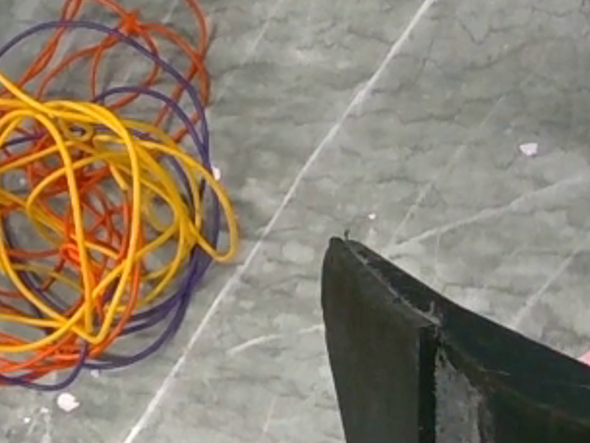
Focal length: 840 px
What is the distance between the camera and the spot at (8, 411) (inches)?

approximately 11.7 in

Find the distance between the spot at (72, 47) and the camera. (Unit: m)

approximately 0.300 m

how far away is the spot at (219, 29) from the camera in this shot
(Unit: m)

approximately 0.282 m

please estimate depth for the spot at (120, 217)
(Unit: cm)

approximately 28.2 cm

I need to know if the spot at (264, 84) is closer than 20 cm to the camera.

no

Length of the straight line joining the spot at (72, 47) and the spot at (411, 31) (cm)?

approximately 12.3 cm

